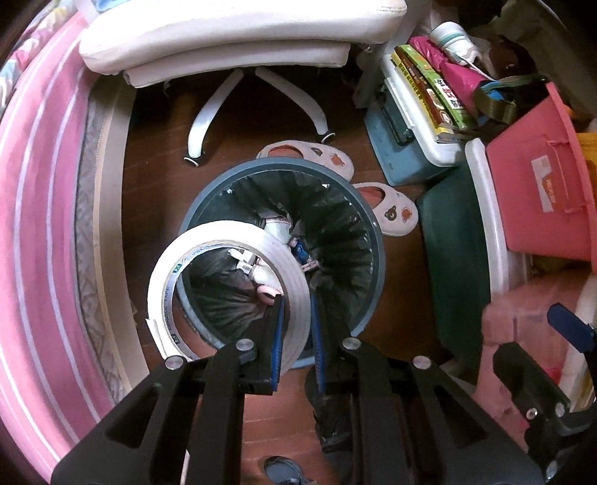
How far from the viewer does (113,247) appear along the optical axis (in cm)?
33.8

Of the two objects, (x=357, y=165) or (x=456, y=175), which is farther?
(x=357, y=165)

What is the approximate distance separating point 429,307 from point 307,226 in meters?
0.500

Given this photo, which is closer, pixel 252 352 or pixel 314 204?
pixel 252 352

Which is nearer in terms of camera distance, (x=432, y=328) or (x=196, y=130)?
(x=196, y=130)

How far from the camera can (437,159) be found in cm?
38.7

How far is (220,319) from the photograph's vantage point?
0.297m

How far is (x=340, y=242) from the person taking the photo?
335mm

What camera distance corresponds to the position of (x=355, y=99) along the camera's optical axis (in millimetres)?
649

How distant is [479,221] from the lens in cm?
35.7

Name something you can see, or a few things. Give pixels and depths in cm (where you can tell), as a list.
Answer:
- pink-striped bed [34,224]
- blue-grey bin [366,224]: 29.5 cm

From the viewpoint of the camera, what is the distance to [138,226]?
548 mm

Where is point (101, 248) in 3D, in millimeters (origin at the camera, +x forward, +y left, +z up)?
(300, 350, -11)

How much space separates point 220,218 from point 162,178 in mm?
427

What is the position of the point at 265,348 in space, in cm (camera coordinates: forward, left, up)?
(8.1, 1.2, -4.1)

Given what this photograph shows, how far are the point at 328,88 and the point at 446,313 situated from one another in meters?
0.813

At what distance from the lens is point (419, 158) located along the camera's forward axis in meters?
0.449

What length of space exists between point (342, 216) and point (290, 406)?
1.792 ft
